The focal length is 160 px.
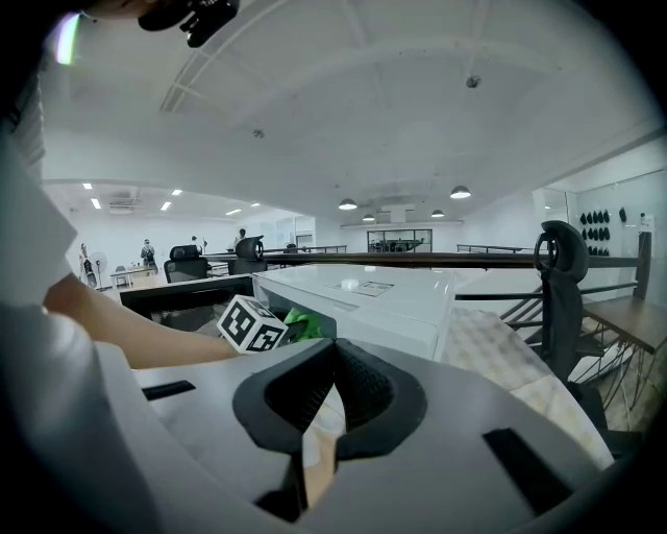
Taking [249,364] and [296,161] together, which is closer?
[249,364]

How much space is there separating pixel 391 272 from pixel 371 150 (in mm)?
4068

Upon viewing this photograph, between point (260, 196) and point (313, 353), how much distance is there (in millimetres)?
4085

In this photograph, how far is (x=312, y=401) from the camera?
0.077m

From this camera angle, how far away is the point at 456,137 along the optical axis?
7.307 feet

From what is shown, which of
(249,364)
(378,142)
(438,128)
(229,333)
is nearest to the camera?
(249,364)

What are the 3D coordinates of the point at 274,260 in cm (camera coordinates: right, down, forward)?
(-45.5, -0.7, 113.5)

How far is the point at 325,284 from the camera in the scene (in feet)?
0.873

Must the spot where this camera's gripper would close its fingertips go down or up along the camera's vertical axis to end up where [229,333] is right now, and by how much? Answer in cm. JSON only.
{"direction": "down", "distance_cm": 5.8}

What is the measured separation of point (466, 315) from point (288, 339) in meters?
0.747

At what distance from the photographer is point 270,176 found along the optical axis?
3257 millimetres

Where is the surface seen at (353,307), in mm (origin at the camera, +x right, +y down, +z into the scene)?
(21, 53, 174)

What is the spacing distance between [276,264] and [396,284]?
1068mm

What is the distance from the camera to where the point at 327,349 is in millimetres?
94

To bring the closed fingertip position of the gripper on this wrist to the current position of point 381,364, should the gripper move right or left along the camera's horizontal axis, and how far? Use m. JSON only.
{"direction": "right", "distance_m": 0.031}

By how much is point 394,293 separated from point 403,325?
8.7cm

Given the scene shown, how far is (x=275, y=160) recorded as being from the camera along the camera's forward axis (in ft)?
10.015

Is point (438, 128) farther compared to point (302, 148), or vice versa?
point (302, 148)

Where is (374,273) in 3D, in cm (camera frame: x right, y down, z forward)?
(8.6, 2.8, 33.6)

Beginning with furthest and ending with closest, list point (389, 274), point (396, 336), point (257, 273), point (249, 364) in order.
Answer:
point (257, 273) > point (389, 274) > point (396, 336) > point (249, 364)

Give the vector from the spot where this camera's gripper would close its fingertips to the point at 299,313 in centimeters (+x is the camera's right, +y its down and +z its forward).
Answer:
(-8.0, 7.4, 25.9)

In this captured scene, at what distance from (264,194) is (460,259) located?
396.3 centimetres

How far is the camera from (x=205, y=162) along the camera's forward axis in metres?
2.092

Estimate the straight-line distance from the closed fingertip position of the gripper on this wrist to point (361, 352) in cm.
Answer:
3.1

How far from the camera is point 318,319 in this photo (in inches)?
15.34

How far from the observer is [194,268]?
1.492 meters

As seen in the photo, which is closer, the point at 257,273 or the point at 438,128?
the point at 257,273
